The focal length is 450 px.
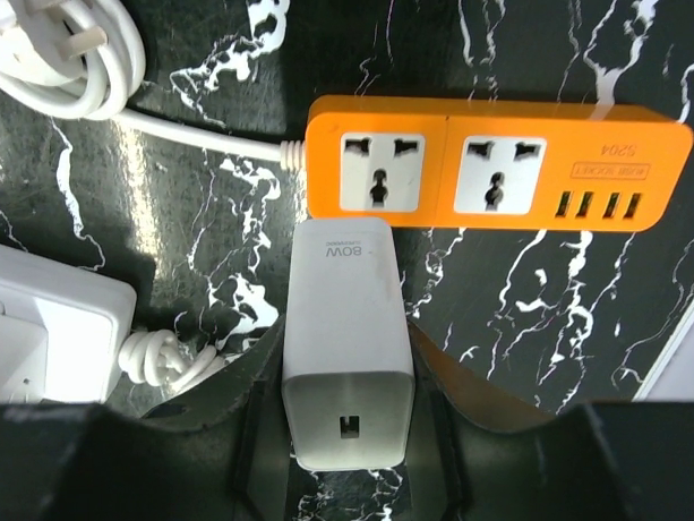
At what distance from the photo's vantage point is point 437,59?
18.9 cm

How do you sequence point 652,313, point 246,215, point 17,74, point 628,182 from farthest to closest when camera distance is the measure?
point 652,313 > point 246,215 > point 628,182 > point 17,74

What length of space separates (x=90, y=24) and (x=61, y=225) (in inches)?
4.32

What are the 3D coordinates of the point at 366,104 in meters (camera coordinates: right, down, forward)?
(0.008, -0.063, 0.181)

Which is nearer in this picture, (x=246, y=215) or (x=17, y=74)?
(x=17, y=74)

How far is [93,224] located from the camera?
0.751 feet

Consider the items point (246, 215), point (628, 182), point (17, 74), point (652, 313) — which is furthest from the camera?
point (652, 313)

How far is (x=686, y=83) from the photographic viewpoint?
19.5 centimetres

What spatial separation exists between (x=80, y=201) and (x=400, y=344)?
0.190m

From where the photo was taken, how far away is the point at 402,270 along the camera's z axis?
0.246m

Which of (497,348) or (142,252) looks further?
(497,348)

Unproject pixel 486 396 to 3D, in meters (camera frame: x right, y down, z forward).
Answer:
(0.026, 0.025, 0.081)

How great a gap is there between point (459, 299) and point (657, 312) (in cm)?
12.4

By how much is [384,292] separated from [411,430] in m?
0.038

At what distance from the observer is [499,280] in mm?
250

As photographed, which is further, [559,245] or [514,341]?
[514,341]

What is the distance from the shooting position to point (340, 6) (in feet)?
0.585

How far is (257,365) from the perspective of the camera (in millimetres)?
108

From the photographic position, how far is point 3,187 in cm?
21.8

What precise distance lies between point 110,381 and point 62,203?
102mm

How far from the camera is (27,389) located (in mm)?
227

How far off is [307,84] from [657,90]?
0.515 ft

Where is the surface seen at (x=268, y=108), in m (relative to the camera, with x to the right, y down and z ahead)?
(-0.035, -0.068, 0.199)
